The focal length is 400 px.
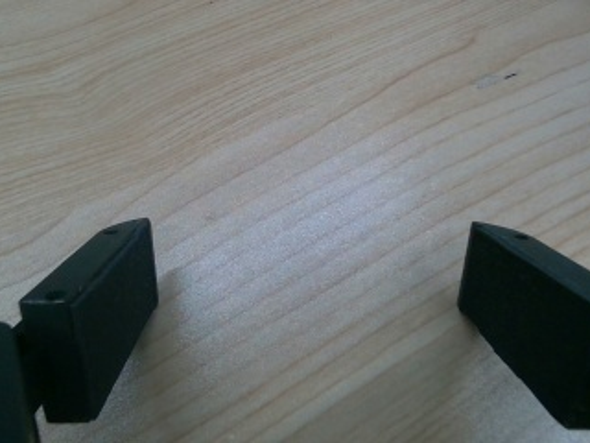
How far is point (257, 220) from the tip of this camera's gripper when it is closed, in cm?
1.5

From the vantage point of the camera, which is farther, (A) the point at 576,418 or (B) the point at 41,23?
(B) the point at 41,23

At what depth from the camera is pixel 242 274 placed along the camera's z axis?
10.6 centimetres

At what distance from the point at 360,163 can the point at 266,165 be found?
0.029 metres

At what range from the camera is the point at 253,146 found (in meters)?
0.126

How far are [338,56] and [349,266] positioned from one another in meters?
0.082

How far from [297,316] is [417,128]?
0.243ft

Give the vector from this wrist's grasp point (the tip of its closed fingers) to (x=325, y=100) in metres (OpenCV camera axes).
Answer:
(0.008, -0.049, 0.023)

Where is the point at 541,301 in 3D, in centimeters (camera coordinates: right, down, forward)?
(4.1, 1.3, 6.9)

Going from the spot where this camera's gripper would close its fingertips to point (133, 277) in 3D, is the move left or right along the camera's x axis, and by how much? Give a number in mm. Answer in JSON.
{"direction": "left", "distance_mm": 34}

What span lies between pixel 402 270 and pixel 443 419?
0.036m

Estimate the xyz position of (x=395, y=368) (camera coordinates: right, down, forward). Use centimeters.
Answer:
(2.4, 3.5, 9.7)

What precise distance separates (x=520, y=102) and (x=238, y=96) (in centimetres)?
9.6

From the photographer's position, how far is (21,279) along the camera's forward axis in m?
0.101

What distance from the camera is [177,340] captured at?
0.097 meters

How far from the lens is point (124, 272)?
0.073 m

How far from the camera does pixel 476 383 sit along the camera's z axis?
0.097m

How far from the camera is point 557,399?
0.218 feet

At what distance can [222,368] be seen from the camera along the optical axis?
0.311 ft

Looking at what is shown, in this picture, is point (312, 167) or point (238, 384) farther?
point (312, 167)

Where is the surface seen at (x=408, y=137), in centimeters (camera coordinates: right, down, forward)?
(3.6, -2.7, 13.1)

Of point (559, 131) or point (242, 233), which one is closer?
point (242, 233)

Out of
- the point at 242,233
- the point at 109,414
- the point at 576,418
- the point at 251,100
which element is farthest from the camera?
the point at 251,100

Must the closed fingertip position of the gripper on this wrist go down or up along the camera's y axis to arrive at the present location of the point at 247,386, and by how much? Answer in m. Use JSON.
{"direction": "down", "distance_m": 0.031}

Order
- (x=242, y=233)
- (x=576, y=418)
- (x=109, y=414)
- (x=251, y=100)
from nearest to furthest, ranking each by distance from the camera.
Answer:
(x=576, y=418) < (x=109, y=414) < (x=242, y=233) < (x=251, y=100)

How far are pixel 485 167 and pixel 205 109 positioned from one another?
0.091m

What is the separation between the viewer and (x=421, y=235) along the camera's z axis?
0.115m
